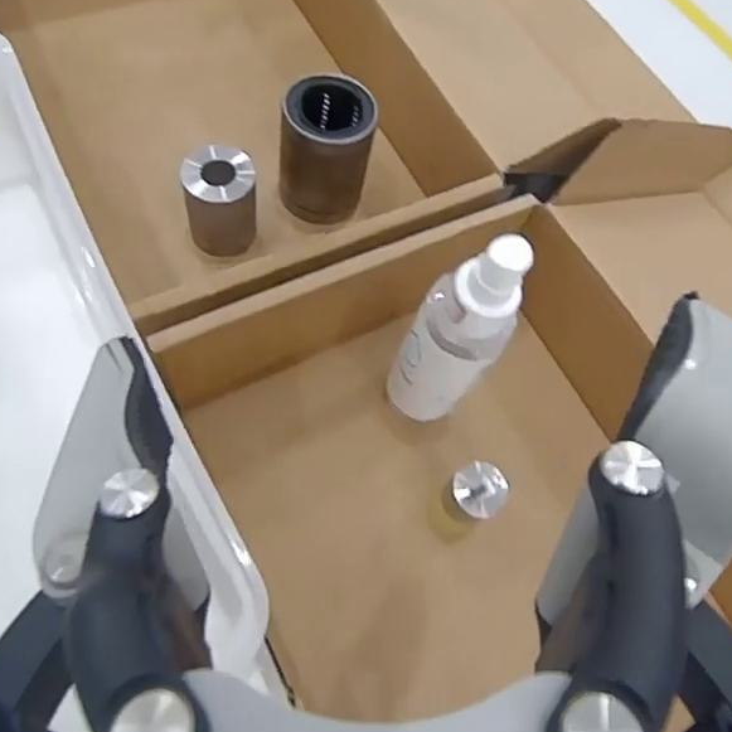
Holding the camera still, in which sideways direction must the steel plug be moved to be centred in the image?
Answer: right
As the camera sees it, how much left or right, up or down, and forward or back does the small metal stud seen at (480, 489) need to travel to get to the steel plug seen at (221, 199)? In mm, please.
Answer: 127 to the left, then 137 up, then 40 forward
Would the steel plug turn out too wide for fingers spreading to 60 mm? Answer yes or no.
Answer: no
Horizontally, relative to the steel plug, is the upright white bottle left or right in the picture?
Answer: right
